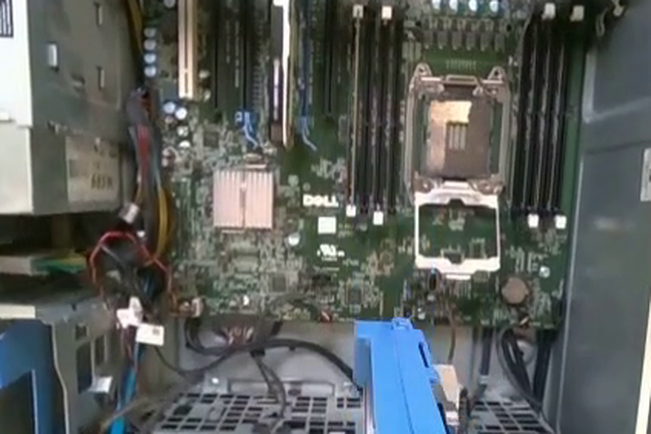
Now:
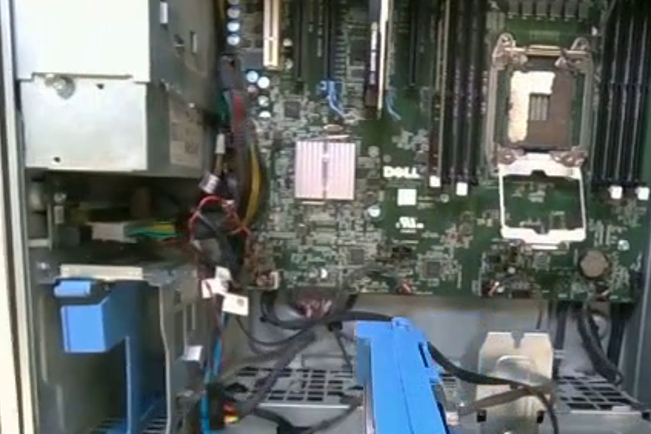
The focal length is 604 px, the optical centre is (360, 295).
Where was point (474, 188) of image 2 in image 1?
[392, 216]
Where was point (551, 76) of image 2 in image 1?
[468, 105]
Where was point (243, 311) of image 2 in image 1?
[159, 341]
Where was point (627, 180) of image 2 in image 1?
[545, 209]
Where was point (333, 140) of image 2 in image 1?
[251, 170]
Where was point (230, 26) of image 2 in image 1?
[146, 58]
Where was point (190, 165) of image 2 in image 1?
[99, 199]
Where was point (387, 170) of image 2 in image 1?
[306, 198]
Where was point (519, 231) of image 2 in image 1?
[434, 261]
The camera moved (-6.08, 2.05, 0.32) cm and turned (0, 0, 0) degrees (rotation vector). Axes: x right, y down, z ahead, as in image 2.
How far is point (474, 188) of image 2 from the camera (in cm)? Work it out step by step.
Same point in image 1: (392, 216)
Lens distortion: small
With the camera's turn undone = (392, 216) rotated by (0, 0, 0) degrees = (392, 216)
Parallax in x = 392 - 474 = -82 px
Pixels from centre = 392 - 360 = 32 px
Depth = (focal length * move right - pixels from centre * move ahead) / parallax = (604 * (-6.08) - 32 * 0.32) / (-82) = (-3672.32 - 10.24) / (-82) = -3682.56 / (-82) = 44.9 cm
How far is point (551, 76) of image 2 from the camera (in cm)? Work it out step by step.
Same point in image 1: (468, 105)
Lens distortion: small
With the camera's turn undone = (468, 105) rotated by (0, 0, 0) degrees = (468, 105)
Parallax in x = 468 - 551 = -83 px
Pixels from centre = 468 - 360 = 108 px
Depth = (focal length * move right - pixels from centre * move ahead) / parallax = (604 * (-6.08) - 108 * 0.32) / (-83) = (-3672.32 - 34.56) / (-83) = -3706.88 / (-83) = 44.7 cm
